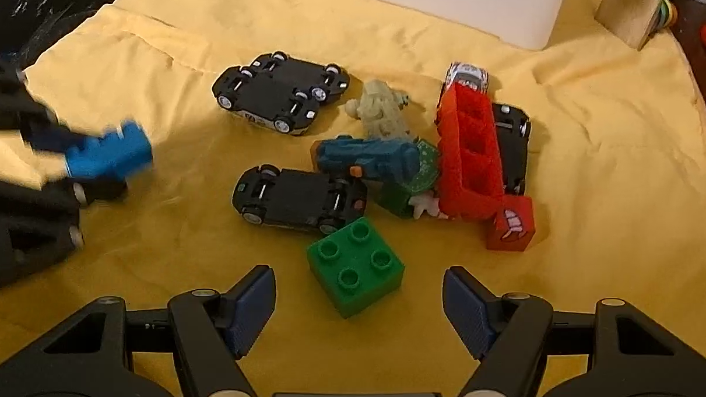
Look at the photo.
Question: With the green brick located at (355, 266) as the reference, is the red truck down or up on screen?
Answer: up

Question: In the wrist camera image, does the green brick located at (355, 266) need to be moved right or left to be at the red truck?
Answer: right

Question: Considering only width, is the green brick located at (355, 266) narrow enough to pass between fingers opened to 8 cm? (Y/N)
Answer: Y

